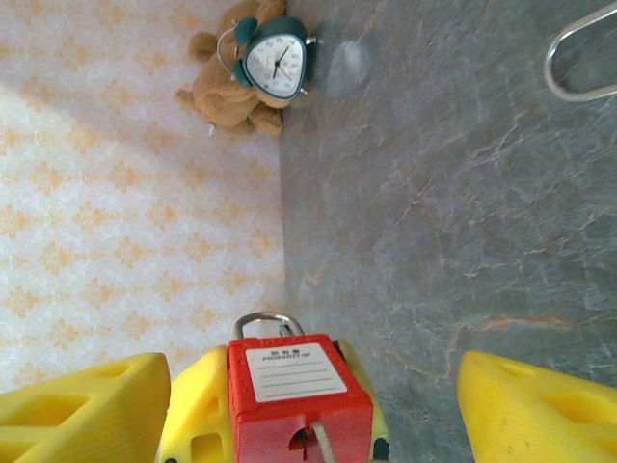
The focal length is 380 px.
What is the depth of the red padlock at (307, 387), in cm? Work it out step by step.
True span ≈ 4.0 cm
Opposite edges: (228, 387), (361, 387)
Span in pixels = 361 − 228 = 133 px
Depth = focal length × true span / span in pixels = 380 × 4.0 / 133 = 11.4 cm
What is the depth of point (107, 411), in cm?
6.7
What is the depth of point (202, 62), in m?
0.705
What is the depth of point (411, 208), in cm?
27.8
